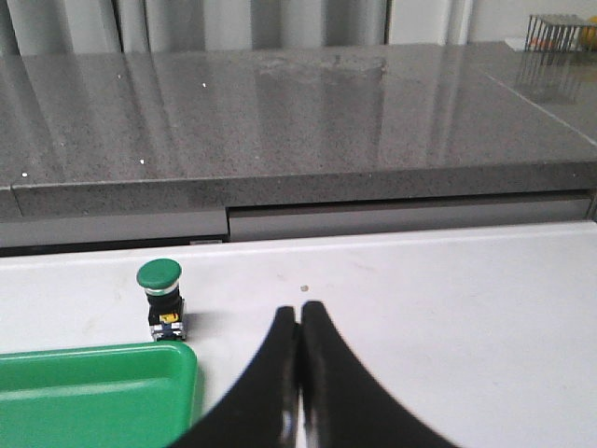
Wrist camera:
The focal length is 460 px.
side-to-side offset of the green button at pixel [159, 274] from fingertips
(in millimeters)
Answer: Just about 125 mm to the left.
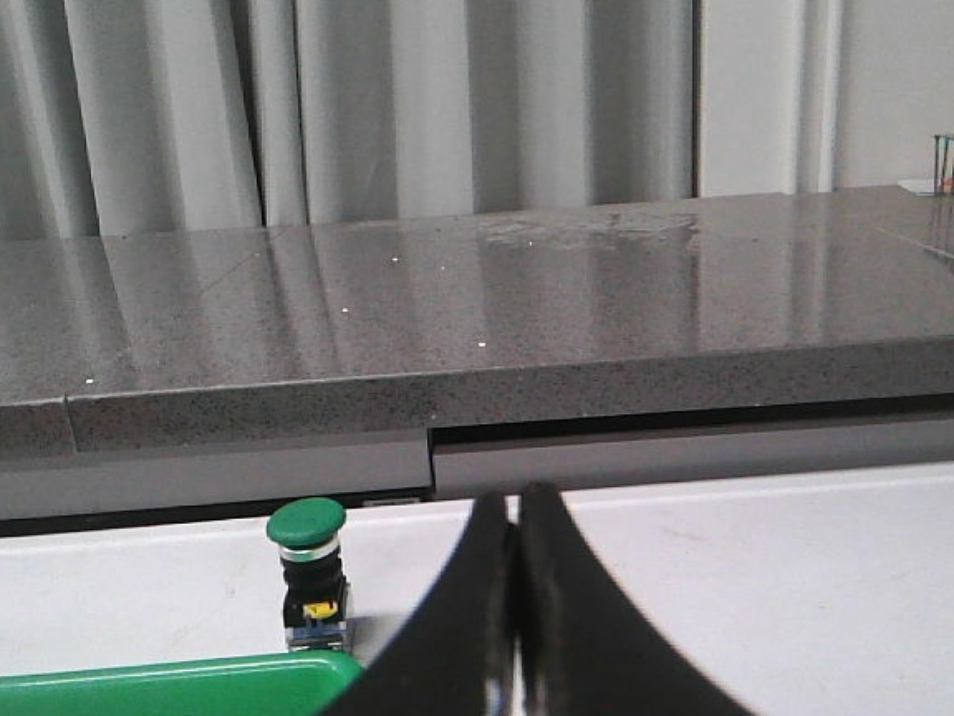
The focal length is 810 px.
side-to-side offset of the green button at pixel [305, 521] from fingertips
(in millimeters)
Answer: Just about 104 mm to the left.
